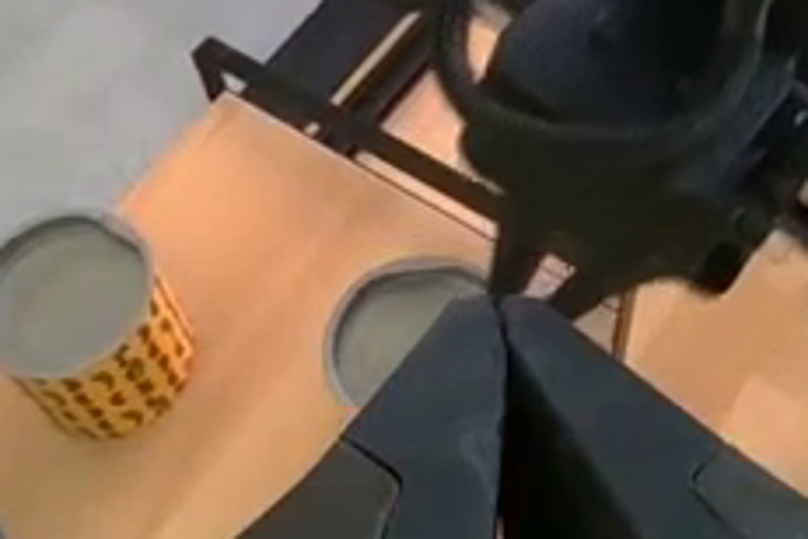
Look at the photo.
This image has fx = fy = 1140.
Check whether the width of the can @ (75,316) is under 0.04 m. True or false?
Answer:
False
